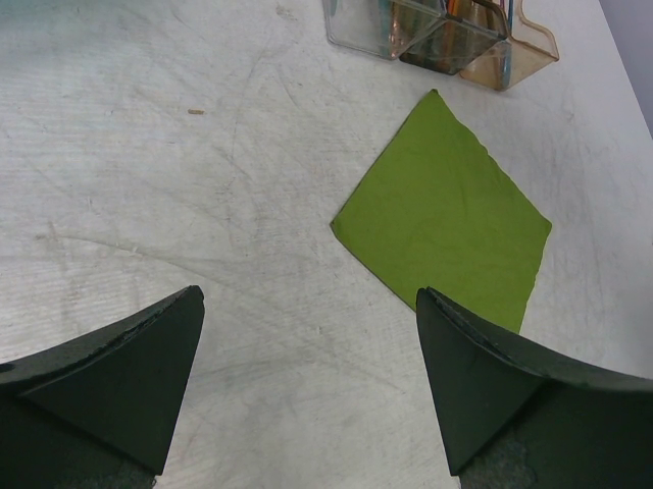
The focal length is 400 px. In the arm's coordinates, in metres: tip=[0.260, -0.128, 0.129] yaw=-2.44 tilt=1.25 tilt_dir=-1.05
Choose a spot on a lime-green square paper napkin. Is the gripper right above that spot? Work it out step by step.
Lime-green square paper napkin: at (434, 218)
Spot straight below the gripper: (227, 328)
Gap right in the image ≈ 0.172 m
Gap up in the image ≈ 0.107 m
Image right, in the arm's axes = (cos(yaw), sin(yaw)) = (cos(-2.44), sin(-2.44)) = (-0.764, -0.645)
Image up, in the arm's axes = (-sin(yaw), cos(yaw)) = (0.645, -0.764)
Move = gap right × image right + gap up × image up = 0.172 × (-0.764, -0.645) + 0.107 × (0.645, -0.764) = (-0.062, -0.193) m
New position = tip + move = (0.260, -0.128) + (-0.062, -0.193) = (0.198, -0.321) m
Distance to move = √((-0.062)² + (-0.193)²) = 0.203 m
Lined up (within 0.02 m)? 0.203 ≥ 0.02, so no
